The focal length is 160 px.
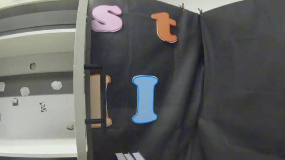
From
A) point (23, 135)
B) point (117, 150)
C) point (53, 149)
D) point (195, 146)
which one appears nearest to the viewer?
point (53, 149)

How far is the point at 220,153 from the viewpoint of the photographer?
2.442ft

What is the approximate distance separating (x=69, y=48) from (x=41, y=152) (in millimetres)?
482

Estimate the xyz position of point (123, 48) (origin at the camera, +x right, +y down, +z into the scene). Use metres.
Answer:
(-0.101, -0.205, 0.868)

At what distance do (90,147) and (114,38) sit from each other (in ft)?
2.190

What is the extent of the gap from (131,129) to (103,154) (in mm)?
240

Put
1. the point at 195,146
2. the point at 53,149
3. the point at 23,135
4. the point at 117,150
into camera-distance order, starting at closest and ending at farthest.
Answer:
the point at 53,149 < the point at 23,135 < the point at 117,150 < the point at 195,146

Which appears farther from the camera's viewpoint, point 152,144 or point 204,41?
point 204,41

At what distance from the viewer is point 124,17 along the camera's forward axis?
0.896m

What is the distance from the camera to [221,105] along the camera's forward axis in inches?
32.77

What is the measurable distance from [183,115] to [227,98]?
11.82 inches

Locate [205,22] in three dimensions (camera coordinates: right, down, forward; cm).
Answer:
(45.3, -48.4, 100.1)

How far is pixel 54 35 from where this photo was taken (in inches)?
18.25

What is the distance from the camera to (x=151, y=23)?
3.094 ft

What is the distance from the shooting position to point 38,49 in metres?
0.566

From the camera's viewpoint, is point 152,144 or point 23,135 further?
point 152,144

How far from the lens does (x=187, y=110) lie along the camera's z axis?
0.952 meters

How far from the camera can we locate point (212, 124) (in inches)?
33.78

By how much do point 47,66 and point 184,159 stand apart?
105.7 centimetres

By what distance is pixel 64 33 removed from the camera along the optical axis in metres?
0.458

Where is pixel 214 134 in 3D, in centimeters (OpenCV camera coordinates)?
(44.2, 33.4, 82.0)

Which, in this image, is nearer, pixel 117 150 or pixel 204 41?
pixel 117 150

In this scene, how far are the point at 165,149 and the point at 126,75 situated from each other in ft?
1.840
